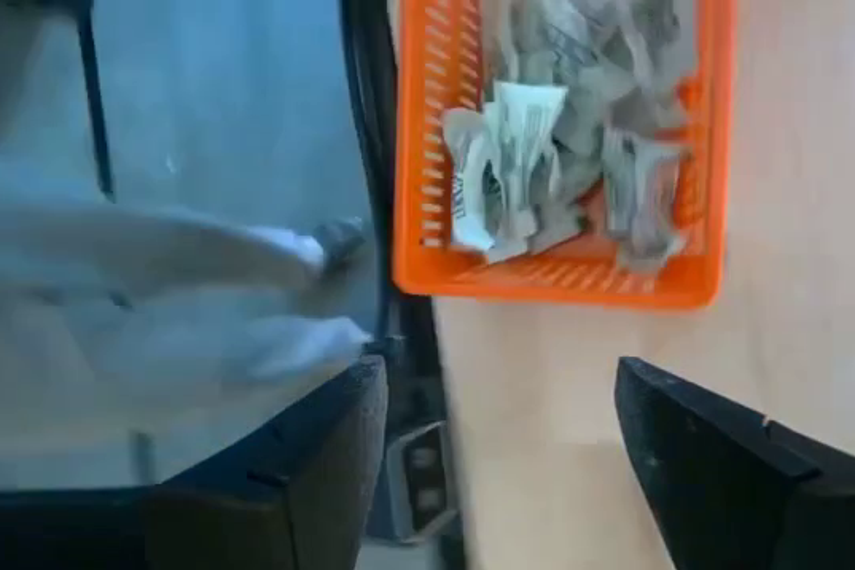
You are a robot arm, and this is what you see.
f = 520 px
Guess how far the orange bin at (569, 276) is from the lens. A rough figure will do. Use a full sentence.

Looking through the camera, the orange bin is about 198 mm away.

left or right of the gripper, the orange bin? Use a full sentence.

In the photo, the orange bin is found to the right of the gripper.

